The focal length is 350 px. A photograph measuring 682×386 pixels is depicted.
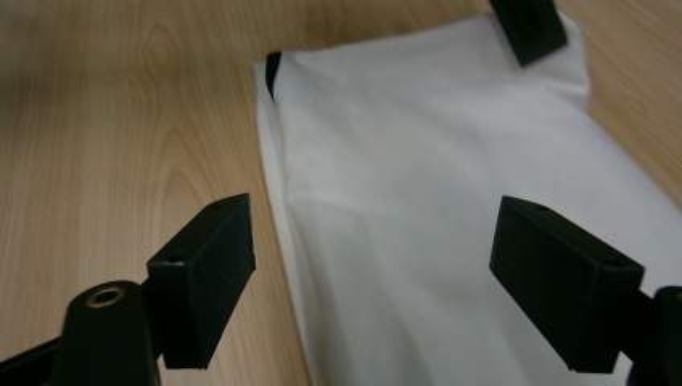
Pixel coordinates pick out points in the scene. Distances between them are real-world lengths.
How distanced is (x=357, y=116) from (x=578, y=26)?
0.626 ft

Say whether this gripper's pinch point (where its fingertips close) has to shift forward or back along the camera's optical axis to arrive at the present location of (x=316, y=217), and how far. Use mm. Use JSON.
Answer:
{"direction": "forward", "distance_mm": 61}

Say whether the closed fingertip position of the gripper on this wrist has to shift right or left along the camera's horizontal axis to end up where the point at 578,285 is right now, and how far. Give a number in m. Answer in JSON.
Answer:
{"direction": "right", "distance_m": 0.038}

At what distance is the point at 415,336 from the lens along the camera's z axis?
0.15m

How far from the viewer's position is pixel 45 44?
0.23m

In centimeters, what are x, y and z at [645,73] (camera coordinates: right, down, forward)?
(20.9, -8.2, 23.8)

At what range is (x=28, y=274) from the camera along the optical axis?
0.16 metres

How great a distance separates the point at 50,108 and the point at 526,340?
0.28m

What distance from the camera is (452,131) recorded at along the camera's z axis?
0.20 meters

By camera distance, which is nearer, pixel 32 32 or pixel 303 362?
pixel 303 362

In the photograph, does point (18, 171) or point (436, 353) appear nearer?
point (436, 353)

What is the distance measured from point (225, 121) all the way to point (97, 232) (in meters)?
0.09

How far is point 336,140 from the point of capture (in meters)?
0.20

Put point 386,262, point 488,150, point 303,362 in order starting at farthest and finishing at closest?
point 488,150
point 386,262
point 303,362

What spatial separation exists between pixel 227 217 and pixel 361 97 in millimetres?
151

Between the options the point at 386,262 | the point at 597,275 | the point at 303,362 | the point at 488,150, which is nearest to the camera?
the point at 597,275

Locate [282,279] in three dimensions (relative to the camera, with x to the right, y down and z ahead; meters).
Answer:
(-0.026, 0.040, 0.160)

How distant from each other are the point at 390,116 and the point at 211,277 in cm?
15.7

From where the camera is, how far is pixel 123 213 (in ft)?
0.57

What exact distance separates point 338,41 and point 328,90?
5.0cm

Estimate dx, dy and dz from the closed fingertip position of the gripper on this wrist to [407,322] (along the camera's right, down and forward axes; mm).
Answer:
(20, 50, 38)

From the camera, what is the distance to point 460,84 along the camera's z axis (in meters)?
0.22

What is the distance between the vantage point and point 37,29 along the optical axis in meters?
0.24

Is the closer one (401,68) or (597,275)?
(597,275)

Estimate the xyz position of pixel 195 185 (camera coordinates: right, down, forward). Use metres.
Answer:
(-0.075, -0.003, 0.182)

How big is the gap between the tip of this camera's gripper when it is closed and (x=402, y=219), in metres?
0.07

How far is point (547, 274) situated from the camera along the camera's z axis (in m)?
0.08
